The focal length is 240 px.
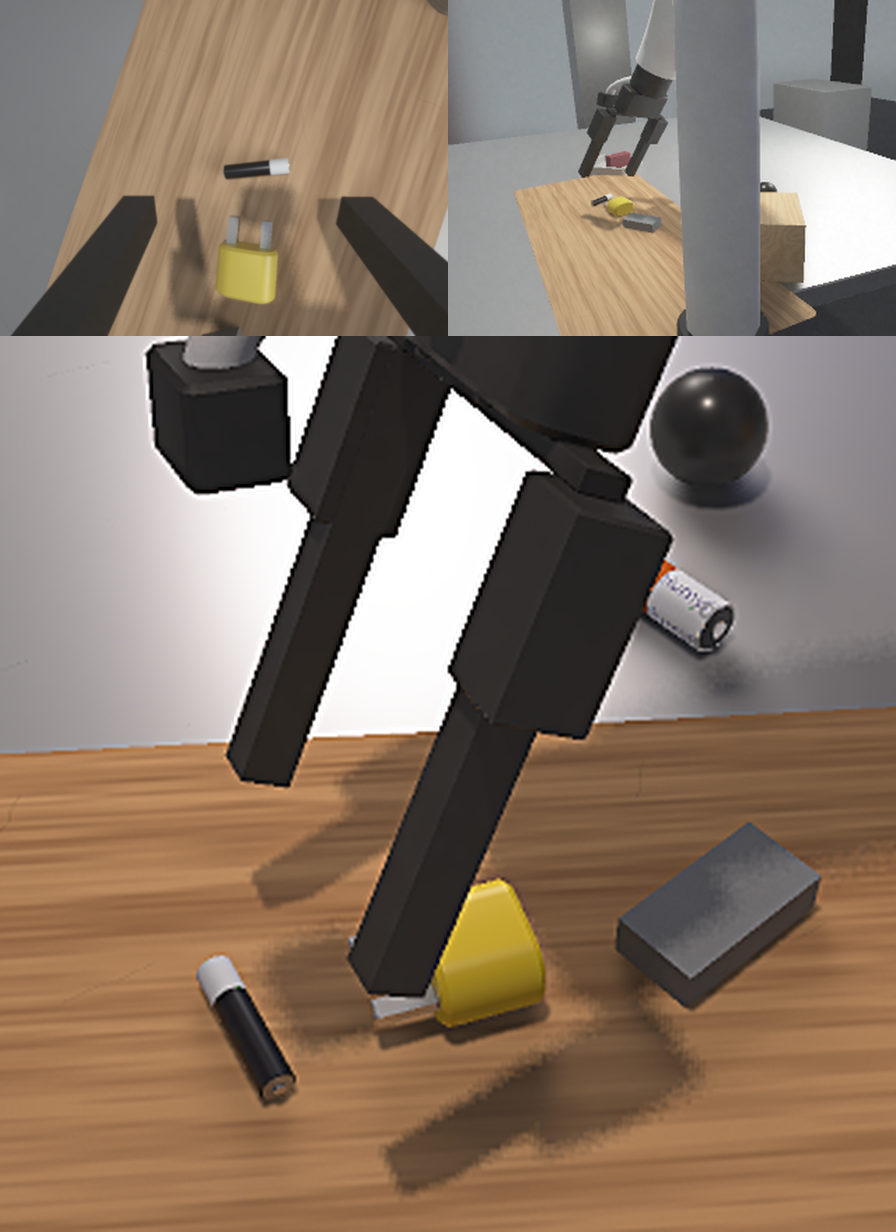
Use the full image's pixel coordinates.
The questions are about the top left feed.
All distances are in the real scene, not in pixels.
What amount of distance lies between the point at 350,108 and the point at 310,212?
0.242ft

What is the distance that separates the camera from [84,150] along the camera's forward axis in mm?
212

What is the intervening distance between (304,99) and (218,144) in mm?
69

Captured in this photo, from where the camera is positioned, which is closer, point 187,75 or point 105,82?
point 187,75

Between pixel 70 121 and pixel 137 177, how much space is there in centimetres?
8.9

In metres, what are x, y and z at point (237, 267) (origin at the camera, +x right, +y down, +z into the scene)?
(0.008, 0.060, 0.146)

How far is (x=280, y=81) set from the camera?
17.4cm

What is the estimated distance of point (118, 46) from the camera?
0.21 meters

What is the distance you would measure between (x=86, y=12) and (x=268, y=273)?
0.897 ft

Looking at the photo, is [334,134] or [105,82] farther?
[105,82]

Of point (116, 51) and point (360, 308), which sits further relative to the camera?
point (116, 51)

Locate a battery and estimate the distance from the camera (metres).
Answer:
[256,169], 0.162 metres

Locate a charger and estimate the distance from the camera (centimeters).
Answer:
(247, 266), 14.4 centimeters

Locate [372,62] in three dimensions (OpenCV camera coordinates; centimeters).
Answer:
(9.8, -6.9, 16.0)

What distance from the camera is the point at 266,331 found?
0.525 feet

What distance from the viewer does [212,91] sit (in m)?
0.19

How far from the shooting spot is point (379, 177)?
152mm

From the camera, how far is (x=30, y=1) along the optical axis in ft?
0.81

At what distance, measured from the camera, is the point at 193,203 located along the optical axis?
18.1cm
